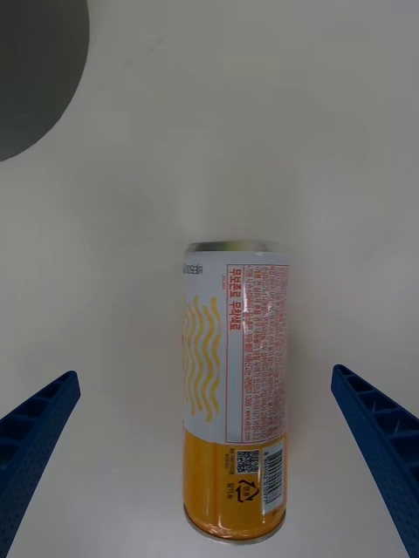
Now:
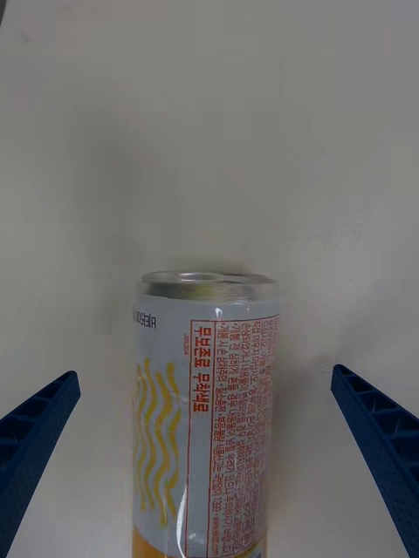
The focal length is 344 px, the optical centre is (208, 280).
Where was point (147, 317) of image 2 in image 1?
[196, 267]
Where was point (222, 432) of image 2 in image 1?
[250, 344]
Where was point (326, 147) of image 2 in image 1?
[318, 151]
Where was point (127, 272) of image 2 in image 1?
[171, 251]
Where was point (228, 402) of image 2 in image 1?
[254, 323]
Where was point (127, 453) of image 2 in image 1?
[172, 397]
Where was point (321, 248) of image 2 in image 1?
[319, 226]
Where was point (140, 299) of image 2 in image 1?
[189, 256]
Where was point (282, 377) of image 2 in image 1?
[293, 328]
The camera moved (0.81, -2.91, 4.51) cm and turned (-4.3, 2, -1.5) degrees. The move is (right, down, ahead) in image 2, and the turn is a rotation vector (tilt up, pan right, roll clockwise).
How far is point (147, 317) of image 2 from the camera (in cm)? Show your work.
In image 1: (196, 267)
Lens distortion: small
Without the rotation = (196, 267) rotated by (4.3, -2, 1.5) degrees = (185, 241)
Parallax in y = 241 - 317 = -76 px
Pixels from centre = 241 - 280 = -39 px
Depth = (focal length * move down - pixels from centre * move ahead) / parallax = (344 * (-2.91) - (-39) * 4.51) / (-76) = (-1001.04 - (-175.89)) / (-76) = -825.15 / (-76) = 10.9 cm
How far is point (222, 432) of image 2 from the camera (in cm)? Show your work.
In image 1: (250, 344)
Lens distortion: small
Without the rotation = (250, 344) rotated by (4.3, -2, 1.5) degrees = (236, 318)
Parallax in y = 318 - 432 = -114 px
Pixels from centre = 318 - 280 = 38 px
Depth = (focal length * move down - pixels from centre * move ahead) / parallax = (344 * (-2.91) - 38 * 4.51) / (-114) = (-1001.04 - 171.38) / (-114) = -1172.42 / (-114) = 10.3 cm
